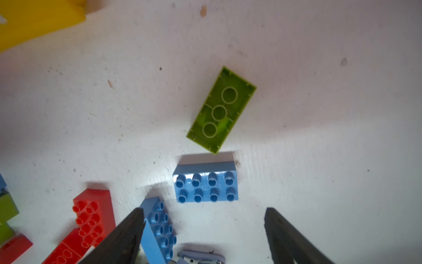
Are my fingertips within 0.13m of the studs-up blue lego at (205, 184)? yes
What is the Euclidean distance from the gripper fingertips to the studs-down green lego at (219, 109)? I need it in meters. I'd put it at 0.077m.
